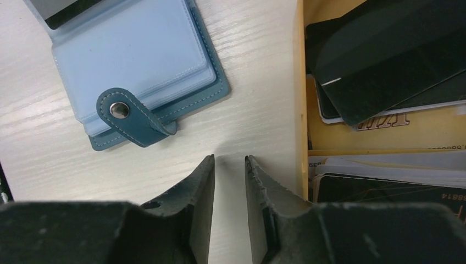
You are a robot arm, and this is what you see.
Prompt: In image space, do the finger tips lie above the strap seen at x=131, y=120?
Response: no

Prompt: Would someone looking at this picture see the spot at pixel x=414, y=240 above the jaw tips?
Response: no

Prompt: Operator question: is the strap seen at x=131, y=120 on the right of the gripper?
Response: no

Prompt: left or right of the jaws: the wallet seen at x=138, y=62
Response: left

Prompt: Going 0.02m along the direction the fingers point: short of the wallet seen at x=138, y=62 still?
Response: yes

